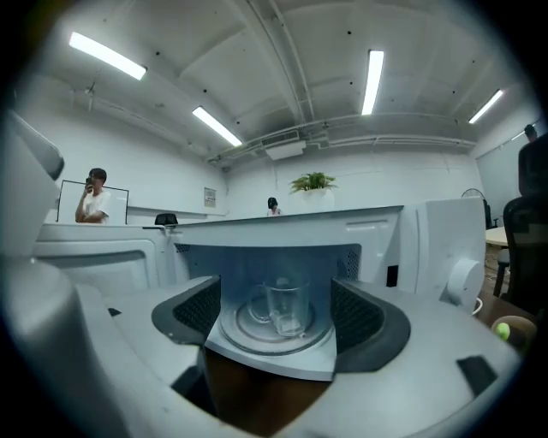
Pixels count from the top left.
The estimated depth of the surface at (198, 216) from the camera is 3.27 metres.
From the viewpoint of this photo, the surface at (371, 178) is 2.58 metres away.
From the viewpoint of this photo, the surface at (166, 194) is 2.40 metres away.
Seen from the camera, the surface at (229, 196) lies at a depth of 4.18 metres.
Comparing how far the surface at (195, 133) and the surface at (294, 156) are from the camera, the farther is the surface at (294, 156).
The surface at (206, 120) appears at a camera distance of 1.71 metres.
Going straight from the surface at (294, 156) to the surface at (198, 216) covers 3.13 metres.
